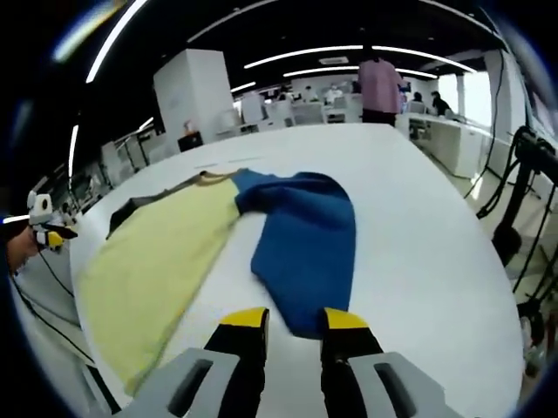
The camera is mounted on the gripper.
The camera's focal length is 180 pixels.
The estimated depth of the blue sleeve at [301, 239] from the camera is 17.5 cm.
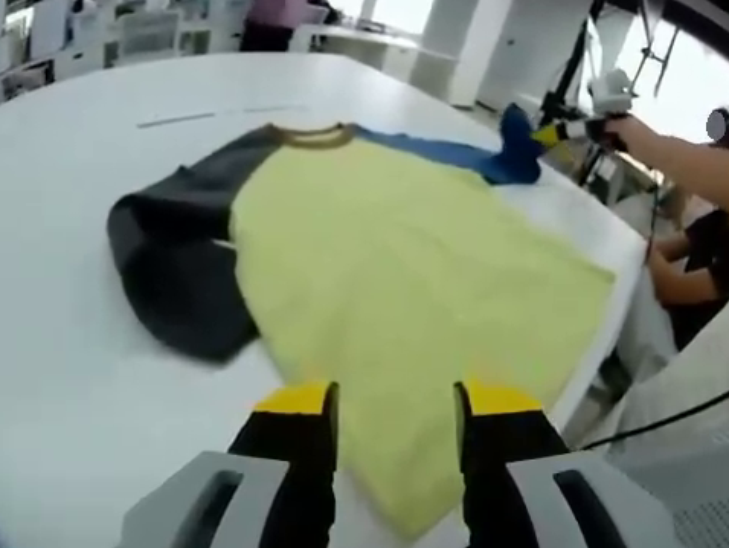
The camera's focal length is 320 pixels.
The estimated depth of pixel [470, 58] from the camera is 330.7 cm.
